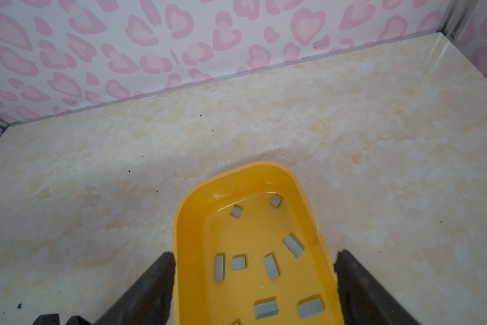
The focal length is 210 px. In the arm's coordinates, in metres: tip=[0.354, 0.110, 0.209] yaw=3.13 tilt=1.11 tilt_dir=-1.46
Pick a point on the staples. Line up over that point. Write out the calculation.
Staples: pixel (271, 266)
Where the gripper would land: (290, 290)
Offset right in the image ≈ -0.021 m
Offset up in the image ≈ 0.023 m
Image right, in the arm's axes = (cos(yaw), sin(yaw)) = (cos(3.13), sin(3.13)) = (-1.000, 0.012)
Image up, in the arm's axes = (-sin(yaw), cos(yaw)) = (-0.012, -1.000)
Move = offset right × image right + offset up × image up = -0.021 × (-1.000, 0.012) + 0.023 × (-0.012, -1.000) = (0.021, -0.023) m
New position = tip + move = (0.354, 0.110) + (0.021, -0.023) = (0.375, 0.087) m
Length of the move = √(0.021² + (-0.023)²) = 0.031 m
Lined up before moving (within 0.02 m)? 0.031 ≥ 0.02, so no
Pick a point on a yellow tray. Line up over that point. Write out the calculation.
Yellow tray: pixel (182, 214)
Where the gripper would land: (290, 290)
Offset right in the image ≈ -0.126 m
Offset up in the image ≈ 0.077 m
Image right, in the arm's axes = (cos(yaw), sin(yaw)) = (cos(3.13), sin(3.13)) = (-1.000, 0.012)
Image up, in the arm's axes = (-sin(yaw), cos(yaw)) = (-0.012, -1.000)
Move = offset right × image right + offset up × image up = -0.126 × (-1.000, 0.012) + 0.077 × (-0.012, -1.000) = (0.125, -0.079) m
New position = tip + move = (0.354, 0.110) + (0.125, -0.079) = (0.479, 0.031) m
Length of the move = √(0.125² + (-0.079)²) = 0.148 m
Lined up before moving (within 0.02 m)? 0.148 ≥ 0.02, so no
